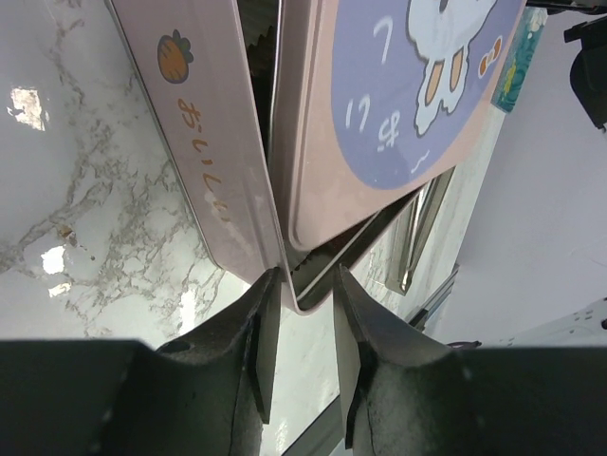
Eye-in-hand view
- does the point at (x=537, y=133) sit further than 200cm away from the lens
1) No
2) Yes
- 1
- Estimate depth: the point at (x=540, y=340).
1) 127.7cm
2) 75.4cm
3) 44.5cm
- 3
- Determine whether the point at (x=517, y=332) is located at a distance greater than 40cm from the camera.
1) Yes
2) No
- 1
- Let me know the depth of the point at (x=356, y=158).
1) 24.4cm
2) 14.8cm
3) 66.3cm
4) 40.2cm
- 2
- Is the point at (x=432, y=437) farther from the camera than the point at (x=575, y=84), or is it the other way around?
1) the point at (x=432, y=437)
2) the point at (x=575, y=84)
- 2
